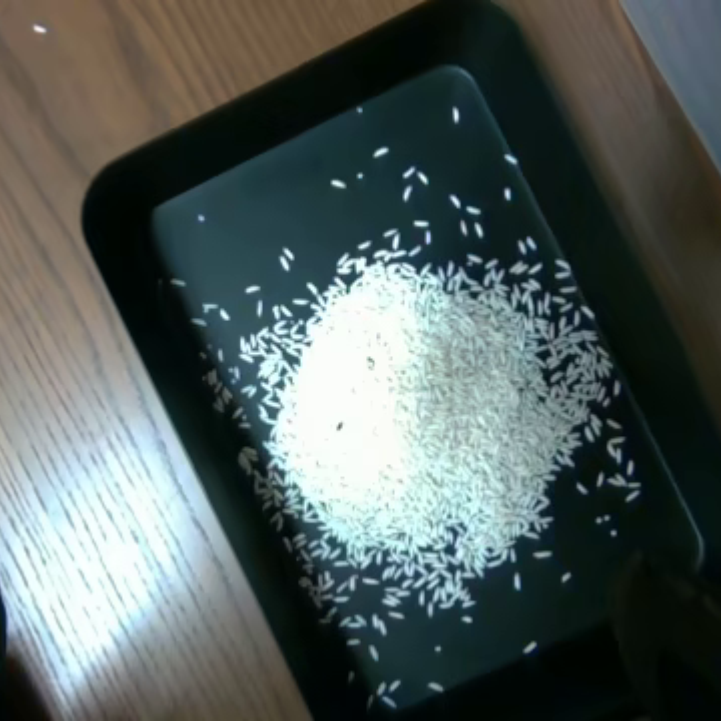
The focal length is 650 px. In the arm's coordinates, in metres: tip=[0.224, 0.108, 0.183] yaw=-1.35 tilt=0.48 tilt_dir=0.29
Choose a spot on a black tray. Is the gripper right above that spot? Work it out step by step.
Black tray: at (215, 197)
Where the gripper would land: (316, 448)
Error right in the image ≈ -0.046 m
Error up in the image ≈ 0.110 m
Image right, in the arm's axes = (cos(yaw), sin(yaw)) = (cos(-1.35), sin(-1.35)) = (0.219, -0.976)
Image up, in the arm's axes = (-sin(yaw), cos(yaw)) = (0.976, 0.219)
Move = error right × image right + error up × image up = -0.046 × (0.219, -0.976) + 0.110 × (0.976, 0.219) = (0.097, 0.069) m
Goal = tip + move = (0.224, 0.108) + (0.097, 0.069) = (0.321, 0.177) m
Distance to move = √(0.097² + 0.069²) = 0.119 m
Lined up (within 0.02 m)? 0.119 ≥ 0.02, so no
